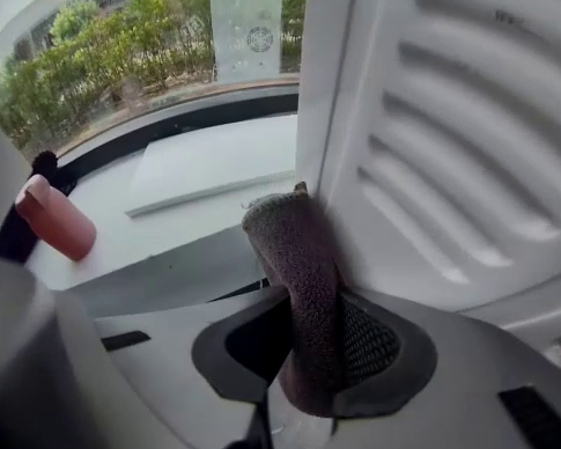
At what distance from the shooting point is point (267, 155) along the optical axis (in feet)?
0.98

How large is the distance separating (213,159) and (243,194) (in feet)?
0.32

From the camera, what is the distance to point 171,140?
1.112 feet

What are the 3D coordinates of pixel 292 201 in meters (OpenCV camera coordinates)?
(0.006, -0.012, 0.095)

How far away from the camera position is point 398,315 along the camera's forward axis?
0.06 meters

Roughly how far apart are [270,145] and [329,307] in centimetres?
30.2

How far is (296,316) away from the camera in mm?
92

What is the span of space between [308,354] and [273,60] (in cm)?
61.1

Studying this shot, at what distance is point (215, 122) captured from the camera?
362 mm

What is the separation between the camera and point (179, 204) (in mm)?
262

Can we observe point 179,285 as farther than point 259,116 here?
No

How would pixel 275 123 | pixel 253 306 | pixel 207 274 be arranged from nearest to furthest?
pixel 253 306
pixel 207 274
pixel 275 123

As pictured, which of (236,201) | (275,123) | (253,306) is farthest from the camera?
(275,123)

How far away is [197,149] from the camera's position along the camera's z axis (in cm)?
31.6

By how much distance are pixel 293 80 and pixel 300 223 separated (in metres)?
0.53

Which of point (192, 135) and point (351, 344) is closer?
point (351, 344)

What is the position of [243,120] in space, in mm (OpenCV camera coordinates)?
(-95, -239, 374)

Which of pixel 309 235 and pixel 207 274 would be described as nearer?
pixel 309 235

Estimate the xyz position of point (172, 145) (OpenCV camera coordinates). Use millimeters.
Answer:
(-232, -157, 329)

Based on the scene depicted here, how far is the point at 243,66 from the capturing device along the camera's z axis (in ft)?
1.23

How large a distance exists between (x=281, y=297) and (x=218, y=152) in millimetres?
303

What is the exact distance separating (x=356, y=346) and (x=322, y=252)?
2.12 inches

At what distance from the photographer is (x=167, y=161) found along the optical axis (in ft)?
0.99
